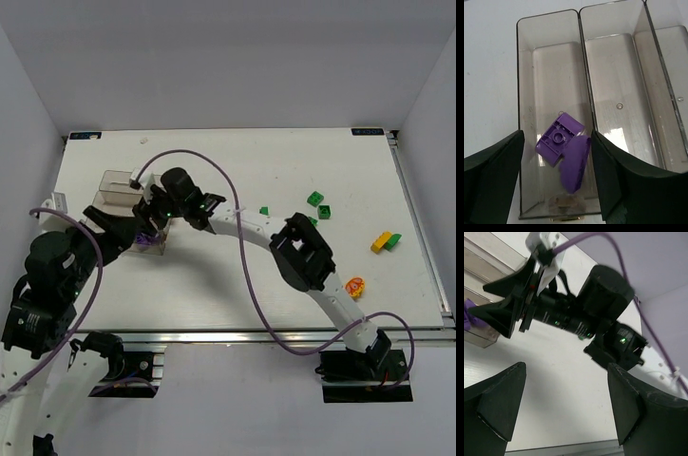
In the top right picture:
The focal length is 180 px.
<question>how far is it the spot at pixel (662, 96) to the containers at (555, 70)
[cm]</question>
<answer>About 14.8 cm apart.</answer>
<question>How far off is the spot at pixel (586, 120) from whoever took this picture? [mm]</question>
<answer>It's about 246 mm away.</answer>
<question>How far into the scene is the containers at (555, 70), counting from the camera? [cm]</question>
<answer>Roughly 27.1 cm.</answer>
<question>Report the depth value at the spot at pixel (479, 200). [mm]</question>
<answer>69 mm from the camera.</answer>
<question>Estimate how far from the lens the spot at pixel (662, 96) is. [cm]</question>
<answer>The depth is 20.6 cm.</answer>
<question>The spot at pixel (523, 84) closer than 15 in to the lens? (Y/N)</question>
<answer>Y</answer>
